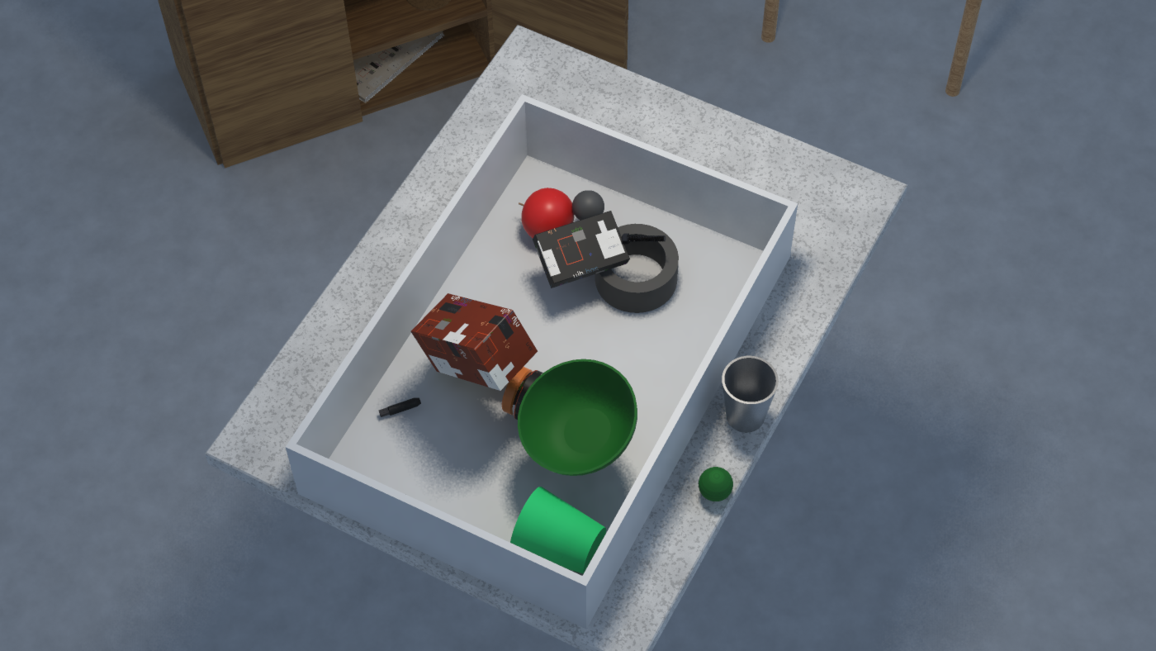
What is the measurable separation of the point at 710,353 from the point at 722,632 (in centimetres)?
97.1

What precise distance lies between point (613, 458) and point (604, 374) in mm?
119

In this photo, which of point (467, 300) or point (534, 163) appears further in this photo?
point (534, 163)

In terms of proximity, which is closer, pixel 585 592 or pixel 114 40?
pixel 585 592

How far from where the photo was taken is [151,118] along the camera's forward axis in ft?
12.592

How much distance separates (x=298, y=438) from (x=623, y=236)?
0.501 metres

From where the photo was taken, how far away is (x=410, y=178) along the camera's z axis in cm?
270.0

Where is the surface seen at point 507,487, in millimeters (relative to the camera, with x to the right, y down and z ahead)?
(-87, 201, 2439)

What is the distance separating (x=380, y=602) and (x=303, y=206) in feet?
2.740

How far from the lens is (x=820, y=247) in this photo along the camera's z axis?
2633 mm

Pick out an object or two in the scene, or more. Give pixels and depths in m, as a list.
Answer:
- cup (748, 392): 2.490 m
- bowl (577, 417): 2.413 m

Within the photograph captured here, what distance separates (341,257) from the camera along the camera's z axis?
144.04 inches

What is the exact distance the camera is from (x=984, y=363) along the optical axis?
3525 millimetres

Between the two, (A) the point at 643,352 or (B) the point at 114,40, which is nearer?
(A) the point at 643,352

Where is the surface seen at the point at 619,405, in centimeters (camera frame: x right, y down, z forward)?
(5.1, 9.7, 239.5)

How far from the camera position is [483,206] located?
262.9cm

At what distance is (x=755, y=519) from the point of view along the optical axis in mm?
3361

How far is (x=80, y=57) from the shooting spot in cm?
392.3
